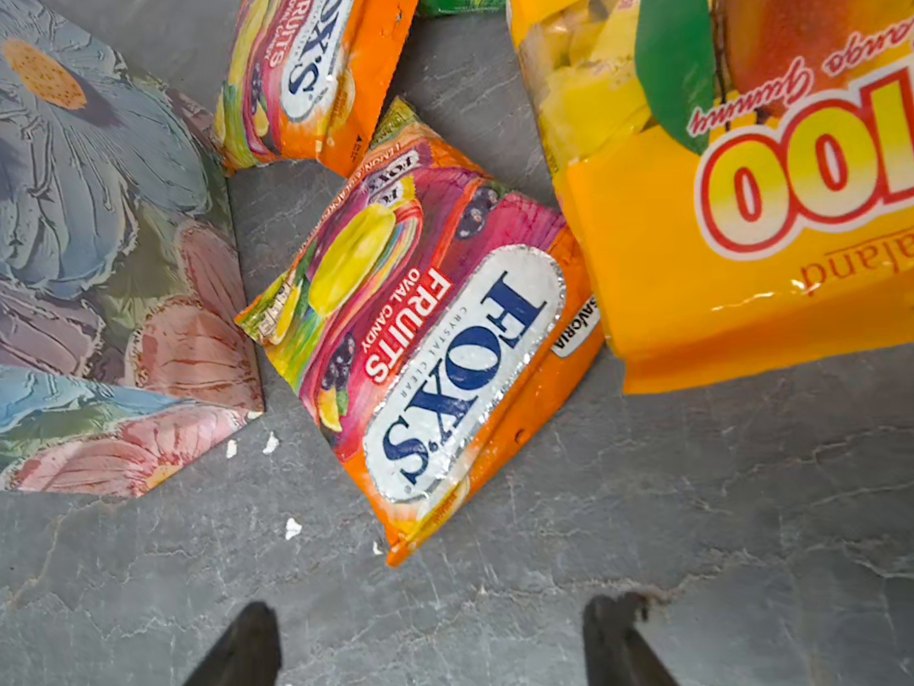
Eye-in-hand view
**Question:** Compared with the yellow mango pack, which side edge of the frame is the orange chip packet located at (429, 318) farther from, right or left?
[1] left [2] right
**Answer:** [2]

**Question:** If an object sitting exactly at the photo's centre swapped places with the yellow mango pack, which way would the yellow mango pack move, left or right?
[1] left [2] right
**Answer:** [1]

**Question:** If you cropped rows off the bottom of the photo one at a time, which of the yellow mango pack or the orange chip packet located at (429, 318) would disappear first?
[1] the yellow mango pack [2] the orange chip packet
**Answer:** [2]

